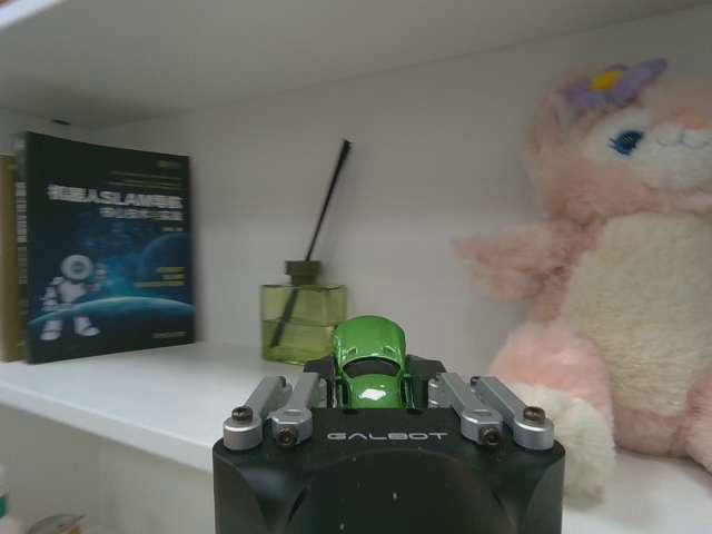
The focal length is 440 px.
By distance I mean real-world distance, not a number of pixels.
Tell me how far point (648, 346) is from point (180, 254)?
1.368 feet

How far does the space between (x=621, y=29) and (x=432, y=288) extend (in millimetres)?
207

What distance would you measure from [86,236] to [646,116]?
1.400 ft

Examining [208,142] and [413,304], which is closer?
[413,304]

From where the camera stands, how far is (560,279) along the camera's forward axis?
22.3 cm

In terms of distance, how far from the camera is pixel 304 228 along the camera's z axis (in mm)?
394

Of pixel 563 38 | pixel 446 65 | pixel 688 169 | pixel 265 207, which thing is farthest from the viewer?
pixel 265 207

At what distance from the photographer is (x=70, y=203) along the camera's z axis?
386 mm

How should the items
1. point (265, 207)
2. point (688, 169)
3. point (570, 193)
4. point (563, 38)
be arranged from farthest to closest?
point (265, 207), point (563, 38), point (570, 193), point (688, 169)

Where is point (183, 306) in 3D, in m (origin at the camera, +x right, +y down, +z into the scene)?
(-0.178, 0.038, 0.461)

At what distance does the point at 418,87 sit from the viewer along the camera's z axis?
1.100ft

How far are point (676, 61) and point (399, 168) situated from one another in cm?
18.3

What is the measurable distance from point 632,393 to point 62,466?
0.602 metres

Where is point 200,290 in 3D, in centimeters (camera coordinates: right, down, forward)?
(-16.4, 2.2, 47.4)

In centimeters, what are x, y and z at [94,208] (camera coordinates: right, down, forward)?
(-23.9, -5.8, 40.1)

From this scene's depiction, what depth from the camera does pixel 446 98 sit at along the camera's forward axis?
325mm

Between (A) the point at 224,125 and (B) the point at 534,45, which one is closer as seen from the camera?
(B) the point at 534,45

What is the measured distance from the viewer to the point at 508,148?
11.93 inches

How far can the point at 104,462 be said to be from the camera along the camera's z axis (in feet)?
1.819

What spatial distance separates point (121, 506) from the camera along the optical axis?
544 mm

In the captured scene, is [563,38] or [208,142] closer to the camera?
[563,38]

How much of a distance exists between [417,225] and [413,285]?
48mm

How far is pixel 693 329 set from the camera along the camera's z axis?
186 millimetres
